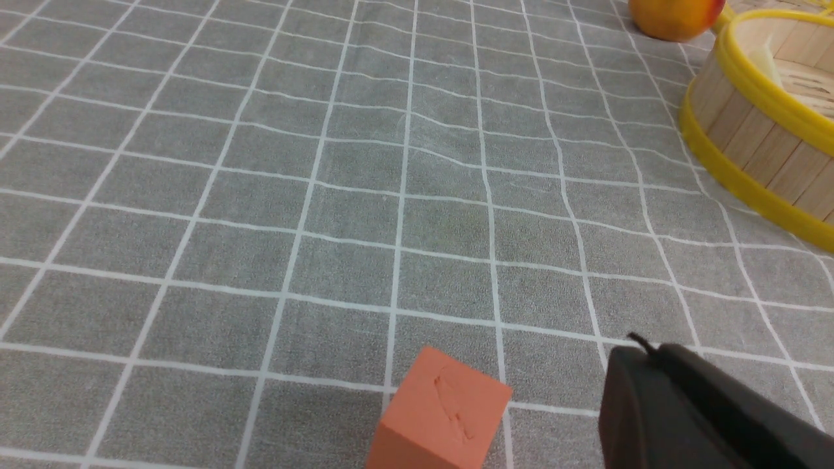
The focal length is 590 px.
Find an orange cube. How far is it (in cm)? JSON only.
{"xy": [444, 417], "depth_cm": 18.5}
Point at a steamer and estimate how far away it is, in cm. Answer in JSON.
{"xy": [763, 150], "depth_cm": 36.0}
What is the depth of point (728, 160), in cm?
38.3
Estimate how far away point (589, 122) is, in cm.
41.1
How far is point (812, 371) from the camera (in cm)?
28.3
